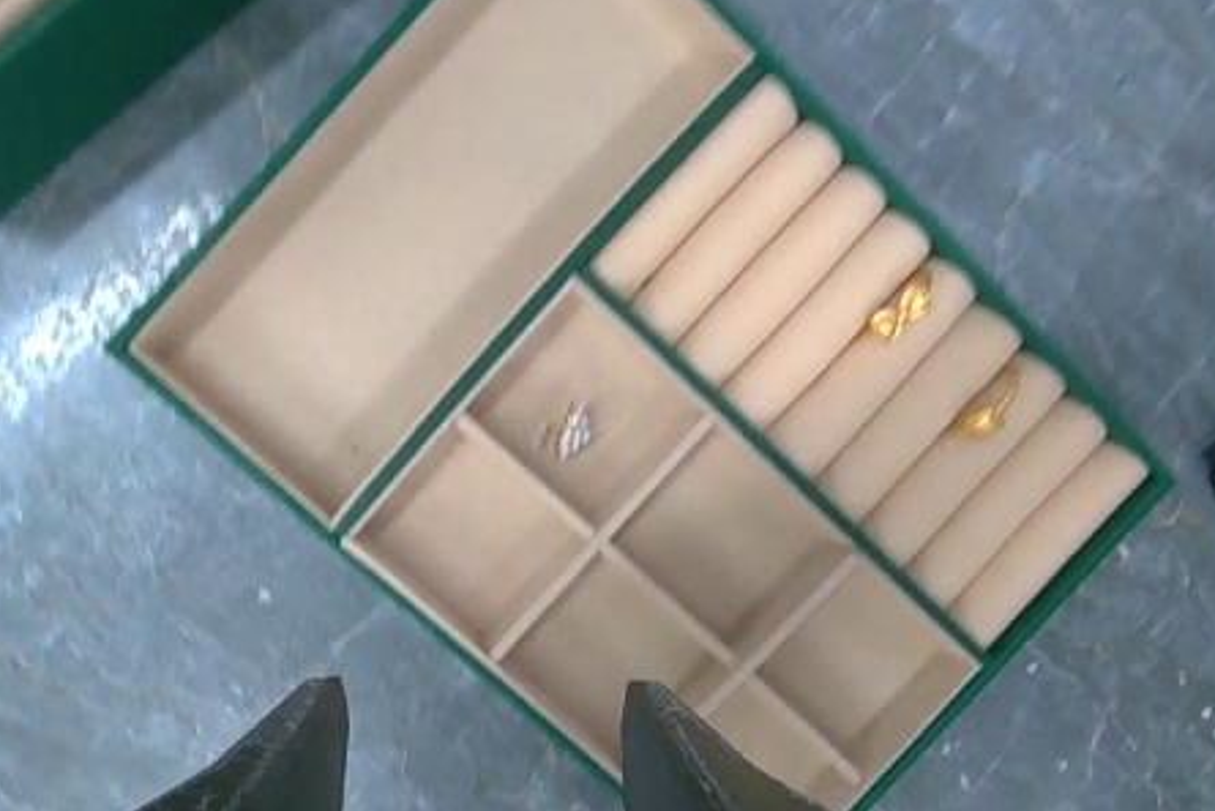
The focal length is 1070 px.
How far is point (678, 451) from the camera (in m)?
0.256
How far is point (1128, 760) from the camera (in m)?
0.301
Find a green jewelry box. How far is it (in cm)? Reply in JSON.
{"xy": [585, 334], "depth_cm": 26.6}
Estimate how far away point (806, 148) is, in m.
0.253
